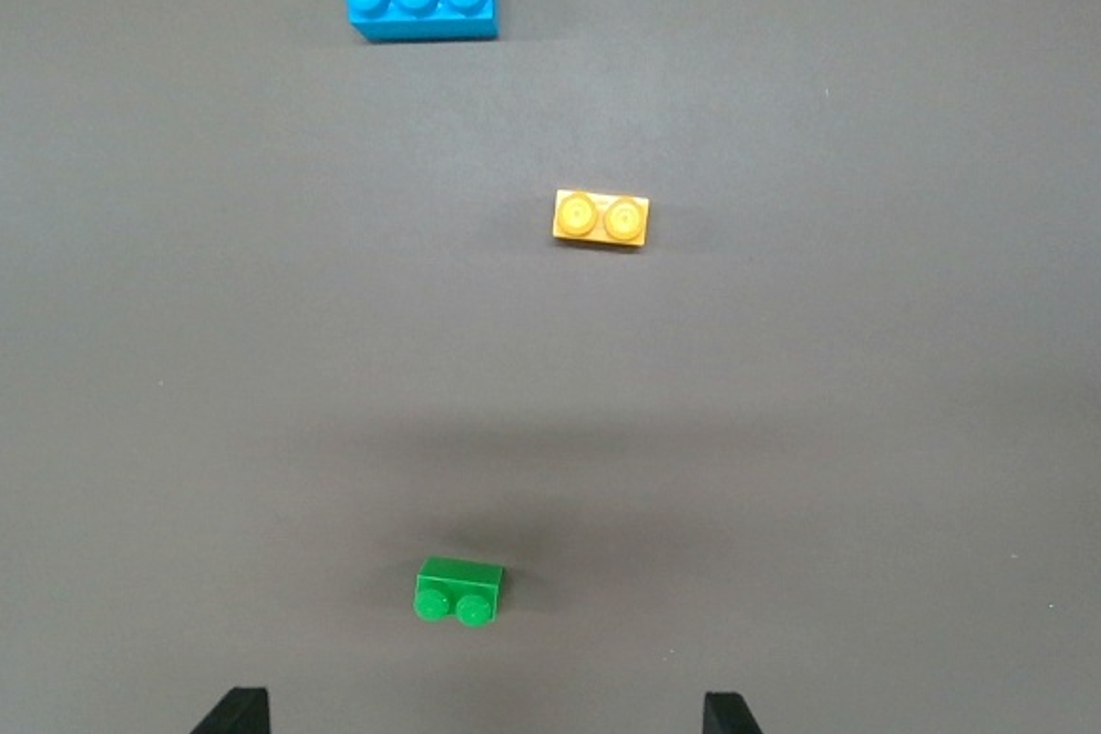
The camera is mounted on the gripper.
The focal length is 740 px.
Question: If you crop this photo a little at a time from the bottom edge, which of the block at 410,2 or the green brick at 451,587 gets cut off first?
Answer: The green brick

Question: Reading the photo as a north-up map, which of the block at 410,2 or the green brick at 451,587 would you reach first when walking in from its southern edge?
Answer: The green brick

